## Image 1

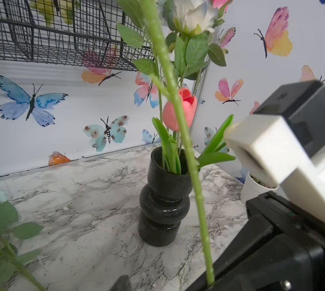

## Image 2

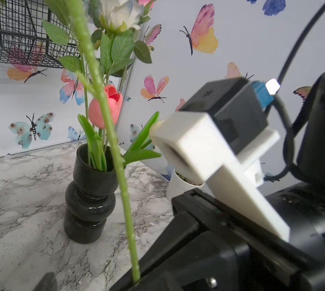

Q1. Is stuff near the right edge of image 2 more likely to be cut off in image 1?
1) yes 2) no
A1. 1

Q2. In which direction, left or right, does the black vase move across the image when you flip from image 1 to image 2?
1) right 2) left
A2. 2

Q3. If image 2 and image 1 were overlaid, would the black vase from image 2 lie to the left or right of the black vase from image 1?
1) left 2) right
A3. 1

